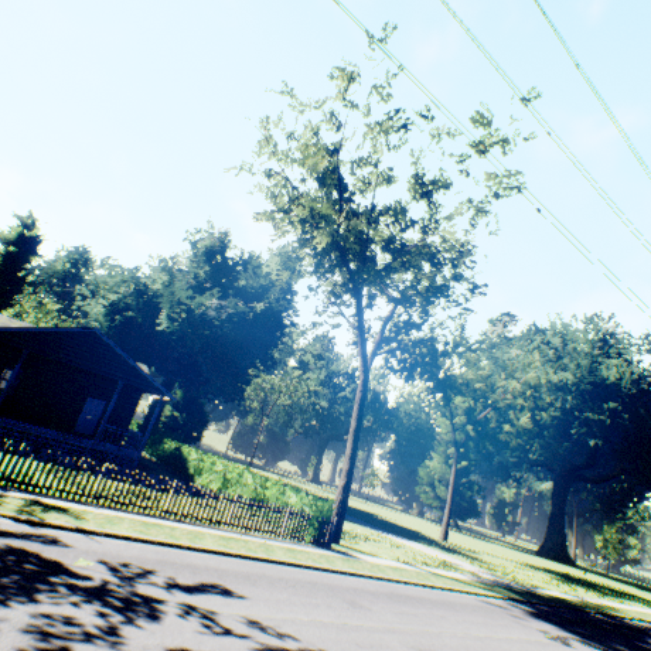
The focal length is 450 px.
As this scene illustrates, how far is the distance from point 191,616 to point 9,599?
297 cm

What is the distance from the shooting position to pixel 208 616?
876cm

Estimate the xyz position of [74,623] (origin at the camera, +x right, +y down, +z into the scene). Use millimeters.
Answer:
(-3720, 4380, 6978)

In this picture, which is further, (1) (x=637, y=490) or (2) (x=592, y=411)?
(1) (x=637, y=490)

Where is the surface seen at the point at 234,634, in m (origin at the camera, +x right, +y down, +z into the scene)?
(-1.60, 5.39, 8.28)

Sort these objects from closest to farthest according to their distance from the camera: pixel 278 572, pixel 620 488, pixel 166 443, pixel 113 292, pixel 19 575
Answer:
pixel 19 575, pixel 278 572, pixel 166 443, pixel 113 292, pixel 620 488

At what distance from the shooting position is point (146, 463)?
1309 inches

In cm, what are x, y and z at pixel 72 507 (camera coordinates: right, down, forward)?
(-734, 523, 1350)

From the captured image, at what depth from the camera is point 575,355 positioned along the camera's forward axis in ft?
201

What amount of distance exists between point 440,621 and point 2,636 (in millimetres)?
11461

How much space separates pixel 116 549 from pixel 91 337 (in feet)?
55.9

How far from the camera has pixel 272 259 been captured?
43.6 m

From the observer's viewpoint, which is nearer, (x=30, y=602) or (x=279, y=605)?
(x=30, y=602)

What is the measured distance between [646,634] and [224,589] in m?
23.8

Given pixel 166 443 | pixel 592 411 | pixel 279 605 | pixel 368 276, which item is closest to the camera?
pixel 279 605

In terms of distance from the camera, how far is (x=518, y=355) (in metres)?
72.9

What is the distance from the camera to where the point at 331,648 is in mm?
8978

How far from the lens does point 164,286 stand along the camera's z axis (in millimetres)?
46576

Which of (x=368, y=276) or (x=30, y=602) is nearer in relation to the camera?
(x=30, y=602)

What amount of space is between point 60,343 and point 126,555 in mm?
17217

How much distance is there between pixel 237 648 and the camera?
775 cm

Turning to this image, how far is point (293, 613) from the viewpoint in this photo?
1037cm

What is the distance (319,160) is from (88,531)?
1812 centimetres
